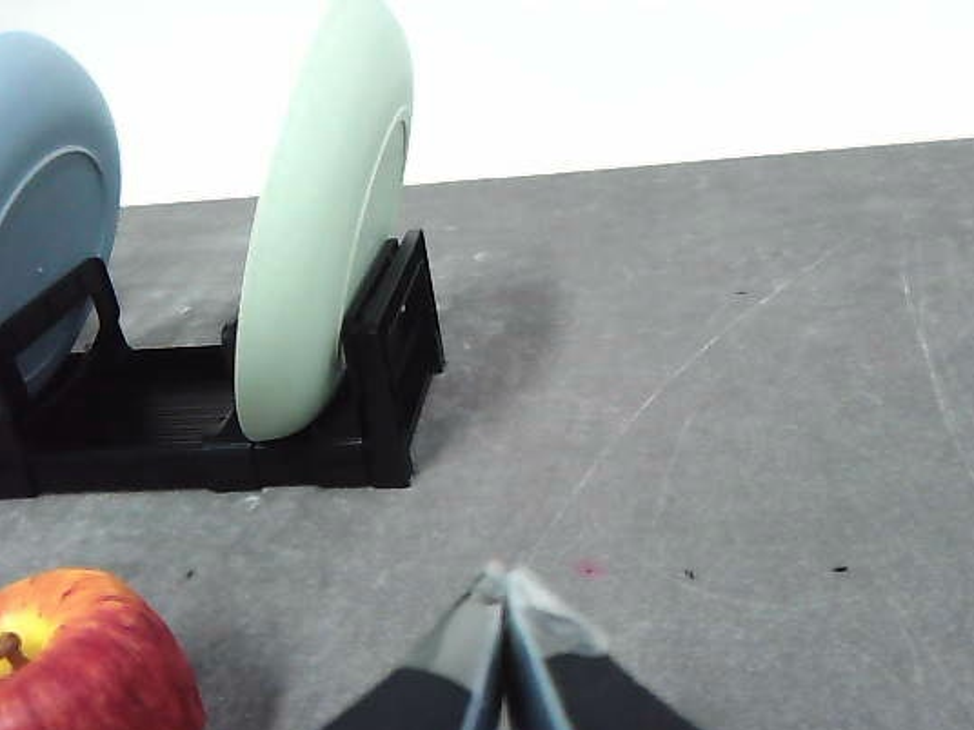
In the tool frame, what is the left/right and up/down move toward the plate located at <17, 162> (centimeters)? Number only. Positive means right and up.

-19.5, 5.5

In the wrist camera image, does the gripper need to move up or down to point straight at the apple located at <62, 667>?

down

How much do the fingers need to go left or right to get in line with the apple located at <62, 667> (centimeters)? Number only. Positive means right.

-11.2

